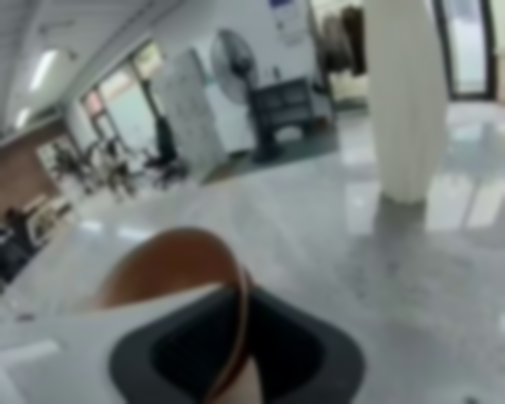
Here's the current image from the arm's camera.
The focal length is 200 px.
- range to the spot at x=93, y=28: 6.4 feet
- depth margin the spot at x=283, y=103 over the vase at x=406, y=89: 7.8 feet
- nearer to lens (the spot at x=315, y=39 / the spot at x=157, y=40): The spot at x=315, y=39
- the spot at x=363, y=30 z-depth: 5.3 feet
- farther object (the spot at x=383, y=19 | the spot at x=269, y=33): The spot at x=269, y=33
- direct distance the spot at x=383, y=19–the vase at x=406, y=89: 0.2 feet
